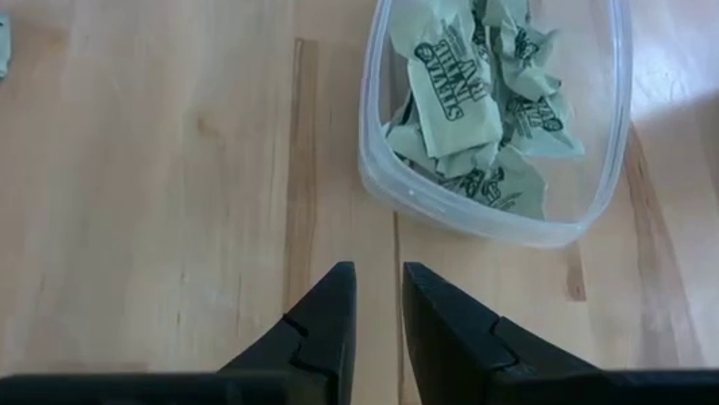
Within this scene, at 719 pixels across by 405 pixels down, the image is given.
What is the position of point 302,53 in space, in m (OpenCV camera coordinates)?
(-0.025, -0.065, 0.192)

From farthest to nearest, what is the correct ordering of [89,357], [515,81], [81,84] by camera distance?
[515,81] > [81,84] > [89,357]

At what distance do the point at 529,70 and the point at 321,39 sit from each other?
0.295ft

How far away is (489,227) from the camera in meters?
0.14

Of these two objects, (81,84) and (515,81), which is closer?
(81,84)

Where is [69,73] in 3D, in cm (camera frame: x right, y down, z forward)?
(-10.9, -4.9, 16.3)

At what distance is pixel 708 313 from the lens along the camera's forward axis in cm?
20.7

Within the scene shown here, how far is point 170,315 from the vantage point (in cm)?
14.7

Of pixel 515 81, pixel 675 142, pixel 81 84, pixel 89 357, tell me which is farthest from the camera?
pixel 675 142

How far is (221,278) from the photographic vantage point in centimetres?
15.5

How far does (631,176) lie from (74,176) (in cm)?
24.5

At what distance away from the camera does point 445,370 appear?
76mm

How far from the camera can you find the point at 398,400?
15.9 cm

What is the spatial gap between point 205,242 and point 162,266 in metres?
0.02

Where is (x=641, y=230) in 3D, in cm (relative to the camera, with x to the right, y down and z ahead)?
(13.4, 1.3, 21.2)

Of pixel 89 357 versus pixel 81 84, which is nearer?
pixel 89 357

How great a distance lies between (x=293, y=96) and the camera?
0.605 ft

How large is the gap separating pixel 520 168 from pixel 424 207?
0.145 feet

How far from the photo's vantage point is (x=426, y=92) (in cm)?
17.2

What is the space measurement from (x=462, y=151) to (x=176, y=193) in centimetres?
11.0

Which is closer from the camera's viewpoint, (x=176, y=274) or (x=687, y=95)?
(x=176, y=274)

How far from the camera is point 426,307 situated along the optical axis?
0.279ft

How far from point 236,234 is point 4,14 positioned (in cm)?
12.1
